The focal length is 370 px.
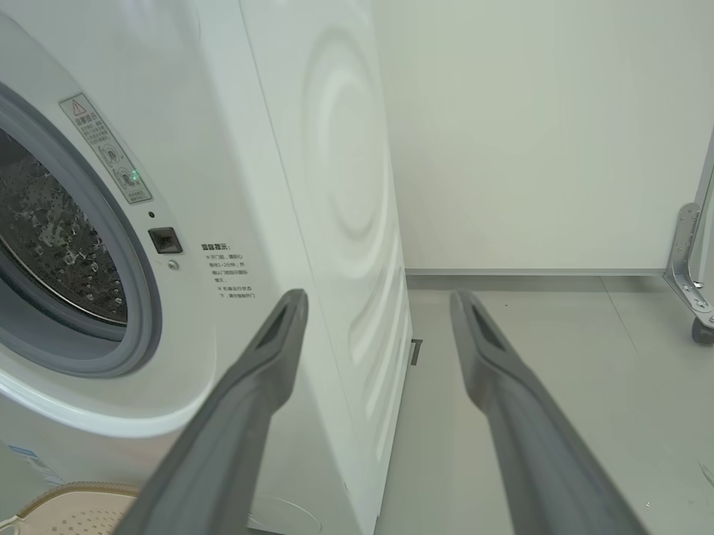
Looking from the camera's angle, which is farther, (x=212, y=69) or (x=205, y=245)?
(x=205, y=245)

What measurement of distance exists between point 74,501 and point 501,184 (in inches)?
37.57

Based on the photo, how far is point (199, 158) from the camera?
23.2 centimetres

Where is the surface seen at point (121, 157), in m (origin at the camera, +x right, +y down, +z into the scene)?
(-0.169, -0.078, 0.266)

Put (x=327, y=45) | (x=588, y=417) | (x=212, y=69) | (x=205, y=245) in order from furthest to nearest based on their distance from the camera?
(x=588, y=417)
(x=327, y=45)
(x=205, y=245)
(x=212, y=69)

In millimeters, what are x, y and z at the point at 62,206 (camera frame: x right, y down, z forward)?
(-514, -106, 637)

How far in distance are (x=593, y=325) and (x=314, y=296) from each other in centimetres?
77.1

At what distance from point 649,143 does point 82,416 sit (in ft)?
3.521

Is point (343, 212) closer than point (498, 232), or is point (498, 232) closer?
point (343, 212)

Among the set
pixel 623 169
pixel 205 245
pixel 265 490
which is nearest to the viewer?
pixel 205 245

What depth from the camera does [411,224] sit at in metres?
0.928

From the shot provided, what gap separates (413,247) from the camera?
37.57 inches

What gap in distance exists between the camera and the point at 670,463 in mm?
520

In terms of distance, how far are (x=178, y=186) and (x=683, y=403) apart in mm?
837

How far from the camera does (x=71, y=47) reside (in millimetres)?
219

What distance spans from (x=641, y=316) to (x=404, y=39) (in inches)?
31.36

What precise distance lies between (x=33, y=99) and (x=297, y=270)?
0.726 feet

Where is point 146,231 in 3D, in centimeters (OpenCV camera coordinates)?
(-16.8, -2.9, 29.3)

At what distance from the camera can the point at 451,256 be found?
3.085 feet

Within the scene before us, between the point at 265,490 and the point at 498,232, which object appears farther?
the point at 498,232

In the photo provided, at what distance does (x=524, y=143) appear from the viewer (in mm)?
781

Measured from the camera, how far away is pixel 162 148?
23.4cm

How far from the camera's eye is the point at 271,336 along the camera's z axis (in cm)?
9.2
